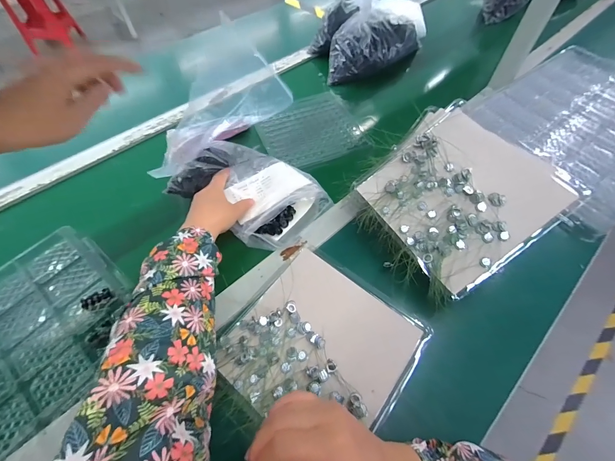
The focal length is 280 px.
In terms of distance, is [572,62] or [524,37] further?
[572,62]

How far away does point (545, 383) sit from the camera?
107.9 centimetres

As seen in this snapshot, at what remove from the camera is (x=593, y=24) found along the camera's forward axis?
1.20 meters

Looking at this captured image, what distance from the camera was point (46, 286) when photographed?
0.42m

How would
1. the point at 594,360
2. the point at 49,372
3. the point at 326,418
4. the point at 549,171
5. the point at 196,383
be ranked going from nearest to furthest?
the point at 326,418 → the point at 196,383 → the point at 49,372 → the point at 549,171 → the point at 594,360

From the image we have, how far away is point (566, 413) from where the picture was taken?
101.3 centimetres

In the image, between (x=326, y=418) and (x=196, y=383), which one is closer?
(x=326, y=418)

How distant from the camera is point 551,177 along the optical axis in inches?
16.36

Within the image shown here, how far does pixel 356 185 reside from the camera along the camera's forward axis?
42.0 cm

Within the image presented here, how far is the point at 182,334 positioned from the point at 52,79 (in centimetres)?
26.8

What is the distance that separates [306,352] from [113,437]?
0.21m

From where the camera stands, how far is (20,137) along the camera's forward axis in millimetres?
264

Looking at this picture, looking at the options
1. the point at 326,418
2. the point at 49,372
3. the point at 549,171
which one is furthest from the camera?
the point at 549,171

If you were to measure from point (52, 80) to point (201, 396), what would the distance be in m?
0.32

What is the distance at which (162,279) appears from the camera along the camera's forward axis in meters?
0.28

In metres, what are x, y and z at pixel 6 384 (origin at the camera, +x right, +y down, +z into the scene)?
(-0.371, 0.190, 0.354)

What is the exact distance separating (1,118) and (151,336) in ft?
0.76

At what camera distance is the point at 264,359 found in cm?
34.1

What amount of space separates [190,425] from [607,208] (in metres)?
0.63

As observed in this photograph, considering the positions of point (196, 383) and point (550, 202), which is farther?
point (550, 202)

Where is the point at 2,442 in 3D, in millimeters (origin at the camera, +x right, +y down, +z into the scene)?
(-342, 238, 323)

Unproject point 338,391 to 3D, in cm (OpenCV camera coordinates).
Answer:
(3.4, 18.1, 32.0)

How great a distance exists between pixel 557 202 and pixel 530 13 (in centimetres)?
41.8
